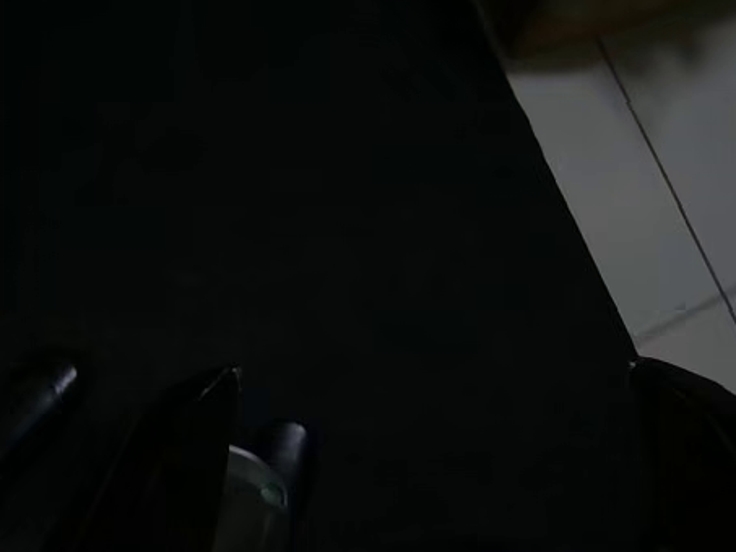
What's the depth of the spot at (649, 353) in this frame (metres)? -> ~0.666 m
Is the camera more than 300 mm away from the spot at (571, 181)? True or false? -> true
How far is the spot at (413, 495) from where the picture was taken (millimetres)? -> ~605 mm
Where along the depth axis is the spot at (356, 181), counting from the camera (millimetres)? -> ~642 mm
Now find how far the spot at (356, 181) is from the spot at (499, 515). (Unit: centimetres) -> ~34.3 cm
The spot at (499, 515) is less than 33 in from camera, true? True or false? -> true
